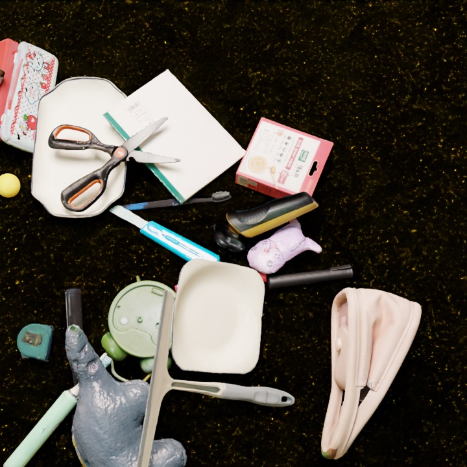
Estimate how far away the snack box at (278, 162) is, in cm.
98.5
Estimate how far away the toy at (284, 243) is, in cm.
93.9
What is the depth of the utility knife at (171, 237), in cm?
97.5
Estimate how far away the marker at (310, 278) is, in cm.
93.4
